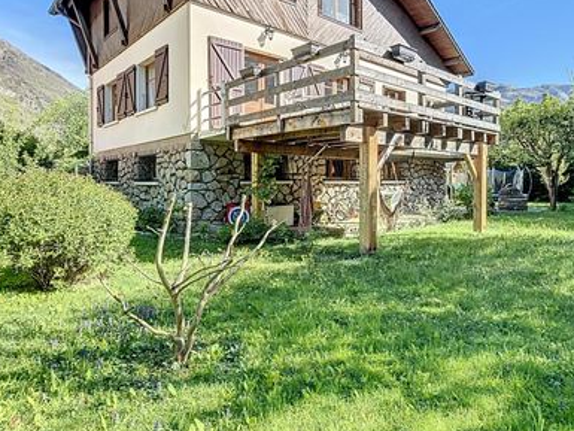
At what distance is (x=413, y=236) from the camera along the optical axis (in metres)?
9.19

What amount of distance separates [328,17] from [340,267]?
830 centimetres

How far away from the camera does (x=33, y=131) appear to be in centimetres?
2027

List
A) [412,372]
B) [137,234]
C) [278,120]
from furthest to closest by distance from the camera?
[137,234], [278,120], [412,372]

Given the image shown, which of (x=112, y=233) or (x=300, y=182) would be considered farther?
(x=300, y=182)

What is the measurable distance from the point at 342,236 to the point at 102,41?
1018 centimetres

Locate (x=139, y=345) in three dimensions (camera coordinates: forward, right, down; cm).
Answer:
(381, -121, 106)

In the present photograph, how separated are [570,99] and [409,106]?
12.1 metres

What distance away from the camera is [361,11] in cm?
1239

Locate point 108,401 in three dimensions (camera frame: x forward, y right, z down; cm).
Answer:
(295, -112, 117)

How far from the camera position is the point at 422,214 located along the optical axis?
502 inches

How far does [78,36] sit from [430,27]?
1242 cm

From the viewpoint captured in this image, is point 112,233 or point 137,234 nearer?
point 112,233

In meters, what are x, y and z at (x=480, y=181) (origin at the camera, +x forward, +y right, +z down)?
(9.68, 4.51, -0.80)

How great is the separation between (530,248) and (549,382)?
494 centimetres

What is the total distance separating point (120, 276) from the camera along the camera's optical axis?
21.2 feet

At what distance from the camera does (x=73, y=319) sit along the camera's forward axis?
15.0 feet

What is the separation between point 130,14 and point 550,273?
11711 millimetres

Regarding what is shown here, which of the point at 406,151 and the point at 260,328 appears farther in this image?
the point at 406,151

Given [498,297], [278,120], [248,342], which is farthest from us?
[278,120]

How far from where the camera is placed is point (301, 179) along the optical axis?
1068 cm

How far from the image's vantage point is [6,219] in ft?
17.1

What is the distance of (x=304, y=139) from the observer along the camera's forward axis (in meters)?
8.81
